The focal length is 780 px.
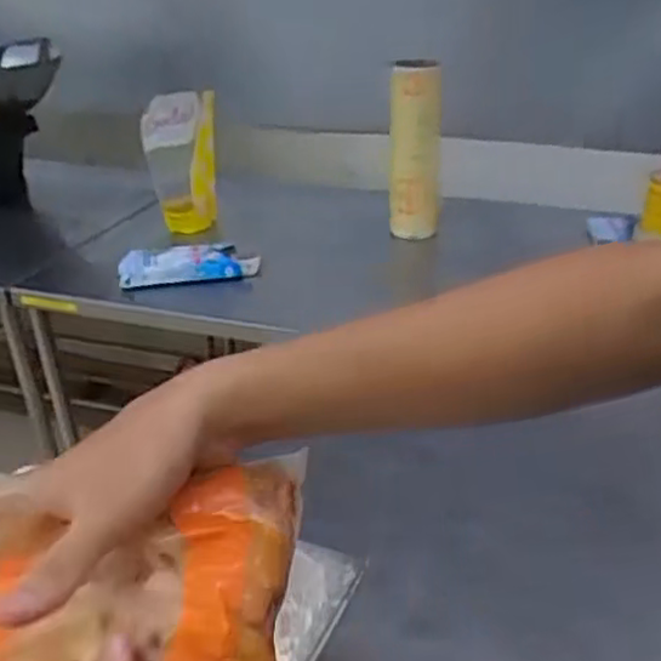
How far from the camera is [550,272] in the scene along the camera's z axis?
383mm

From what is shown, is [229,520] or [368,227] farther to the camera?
[368,227]

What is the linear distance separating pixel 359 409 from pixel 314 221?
1347mm

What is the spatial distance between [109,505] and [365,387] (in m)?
0.13

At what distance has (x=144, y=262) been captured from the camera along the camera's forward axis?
1.43 m

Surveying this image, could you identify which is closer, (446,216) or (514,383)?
(514,383)

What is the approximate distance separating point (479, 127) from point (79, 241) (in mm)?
991

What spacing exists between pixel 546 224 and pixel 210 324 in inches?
34.16

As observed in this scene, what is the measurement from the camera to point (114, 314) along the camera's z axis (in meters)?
1.38

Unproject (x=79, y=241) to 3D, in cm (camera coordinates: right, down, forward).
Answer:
(-60.4, -21.1, 196.0)

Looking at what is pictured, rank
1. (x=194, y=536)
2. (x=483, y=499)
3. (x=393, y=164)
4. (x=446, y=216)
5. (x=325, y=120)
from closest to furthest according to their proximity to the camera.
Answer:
1. (x=194, y=536)
2. (x=483, y=499)
3. (x=393, y=164)
4. (x=446, y=216)
5. (x=325, y=120)

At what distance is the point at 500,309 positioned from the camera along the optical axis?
37.0cm

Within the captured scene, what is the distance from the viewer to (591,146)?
1.85m

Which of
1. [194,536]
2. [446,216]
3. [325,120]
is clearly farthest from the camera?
[325,120]

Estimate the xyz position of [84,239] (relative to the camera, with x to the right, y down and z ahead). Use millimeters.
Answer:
(-589, -216, 1948)

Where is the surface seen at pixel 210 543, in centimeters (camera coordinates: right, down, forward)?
(-5.5, 9.8, 35.9)

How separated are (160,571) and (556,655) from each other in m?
0.48

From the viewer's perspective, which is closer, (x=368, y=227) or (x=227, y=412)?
(x=227, y=412)

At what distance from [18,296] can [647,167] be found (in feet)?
4.59

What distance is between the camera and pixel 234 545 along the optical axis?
36.1cm

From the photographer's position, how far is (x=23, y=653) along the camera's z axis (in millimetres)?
337

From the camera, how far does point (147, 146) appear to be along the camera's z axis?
4.993ft

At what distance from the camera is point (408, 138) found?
1445 millimetres
